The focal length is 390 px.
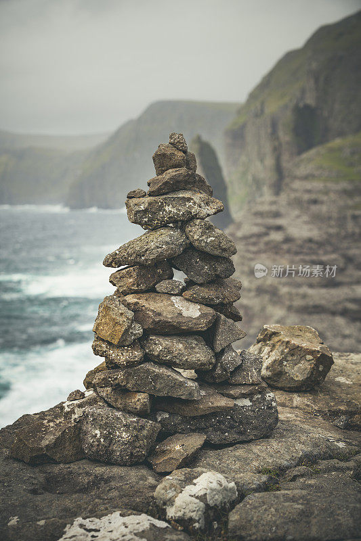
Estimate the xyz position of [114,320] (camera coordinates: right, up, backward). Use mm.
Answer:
(-1604, -1215, -9625)

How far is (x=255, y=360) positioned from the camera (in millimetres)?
11258

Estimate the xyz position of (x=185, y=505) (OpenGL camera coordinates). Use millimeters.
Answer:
(96, -4176, -6996)

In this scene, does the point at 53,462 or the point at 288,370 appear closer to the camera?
the point at 53,462

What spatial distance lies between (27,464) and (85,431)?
1.58 metres

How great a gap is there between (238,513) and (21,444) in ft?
17.3

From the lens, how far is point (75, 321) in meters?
68.1

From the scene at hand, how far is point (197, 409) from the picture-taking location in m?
9.70

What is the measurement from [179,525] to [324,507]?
2.54m

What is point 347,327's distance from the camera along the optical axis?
7694cm

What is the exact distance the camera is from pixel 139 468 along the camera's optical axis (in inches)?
350

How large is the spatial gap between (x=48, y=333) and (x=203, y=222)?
58513 mm

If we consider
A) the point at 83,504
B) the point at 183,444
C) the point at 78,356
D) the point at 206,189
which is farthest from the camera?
the point at 78,356

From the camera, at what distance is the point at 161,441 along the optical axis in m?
9.67

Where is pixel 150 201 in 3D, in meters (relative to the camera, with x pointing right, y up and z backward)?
(-0.80, 1.85, -10.59)

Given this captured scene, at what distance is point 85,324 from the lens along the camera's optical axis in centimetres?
6644

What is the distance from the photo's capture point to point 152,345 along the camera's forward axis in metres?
9.78

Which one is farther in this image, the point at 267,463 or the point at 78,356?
the point at 78,356

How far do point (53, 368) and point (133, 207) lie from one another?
1668 inches

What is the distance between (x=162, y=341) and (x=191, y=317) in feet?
3.15

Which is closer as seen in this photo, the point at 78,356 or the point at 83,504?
the point at 83,504

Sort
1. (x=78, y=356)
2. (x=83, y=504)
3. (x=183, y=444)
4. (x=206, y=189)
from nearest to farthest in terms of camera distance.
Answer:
(x=83, y=504)
(x=183, y=444)
(x=206, y=189)
(x=78, y=356)

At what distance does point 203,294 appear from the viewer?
34.7 feet
